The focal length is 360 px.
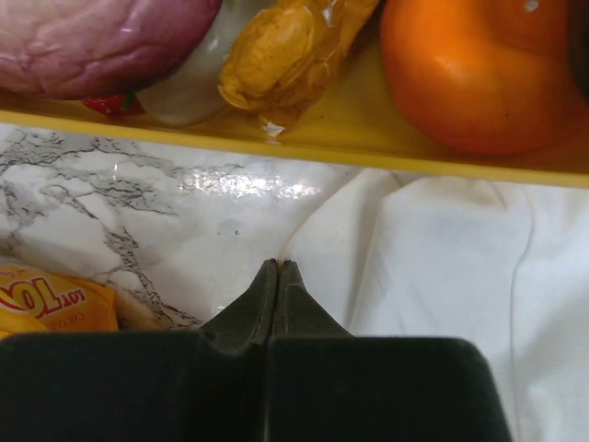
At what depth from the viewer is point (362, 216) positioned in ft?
0.529

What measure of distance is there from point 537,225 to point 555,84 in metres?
0.075

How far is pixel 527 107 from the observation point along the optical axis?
10.0 centimetres

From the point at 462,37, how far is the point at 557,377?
0.514ft

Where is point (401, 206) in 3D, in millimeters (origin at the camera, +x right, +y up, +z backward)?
(45, 8, -156)

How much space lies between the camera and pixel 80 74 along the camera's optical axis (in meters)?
0.078

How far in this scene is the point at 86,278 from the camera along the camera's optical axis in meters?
0.192

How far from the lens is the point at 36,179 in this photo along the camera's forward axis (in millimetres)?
187

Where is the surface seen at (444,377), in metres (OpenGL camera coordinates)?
(0.013, -0.013, -0.031)

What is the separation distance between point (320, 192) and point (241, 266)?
0.054 meters

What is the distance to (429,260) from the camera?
0.160 m

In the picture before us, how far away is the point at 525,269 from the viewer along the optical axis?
0.158 metres

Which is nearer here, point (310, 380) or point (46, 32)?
point (310, 380)

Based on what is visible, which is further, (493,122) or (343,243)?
(343,243)

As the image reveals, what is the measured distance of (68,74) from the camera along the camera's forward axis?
0.077 metres

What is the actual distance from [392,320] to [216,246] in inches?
3.63

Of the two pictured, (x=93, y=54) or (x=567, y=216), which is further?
(x=567, y=216)
